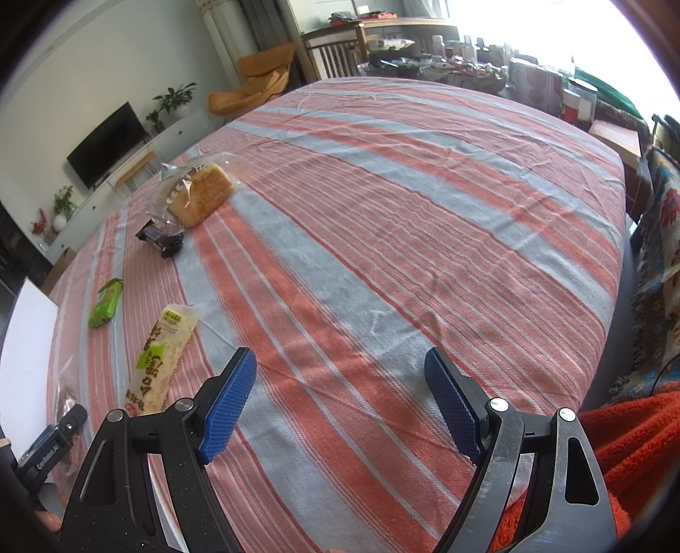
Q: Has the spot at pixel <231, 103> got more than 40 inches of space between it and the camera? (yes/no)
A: yes
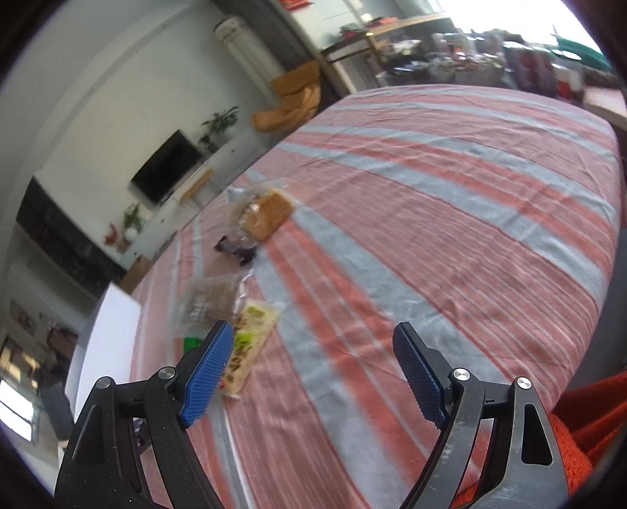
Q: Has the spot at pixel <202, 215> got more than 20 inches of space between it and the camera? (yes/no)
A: yes
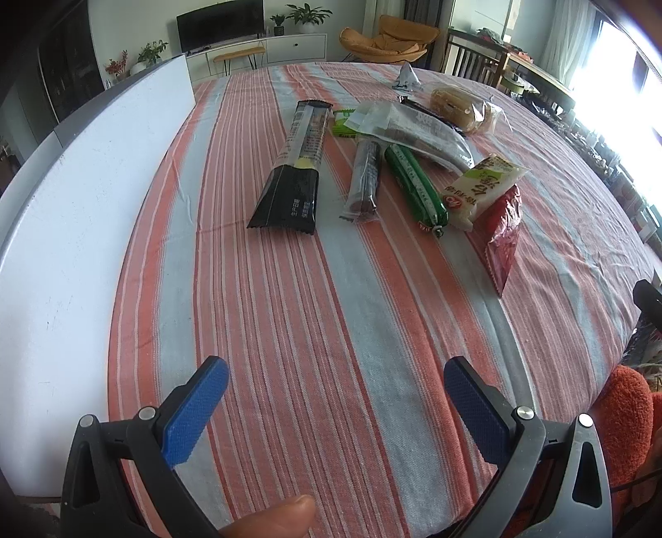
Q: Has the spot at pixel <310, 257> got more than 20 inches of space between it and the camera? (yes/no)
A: no
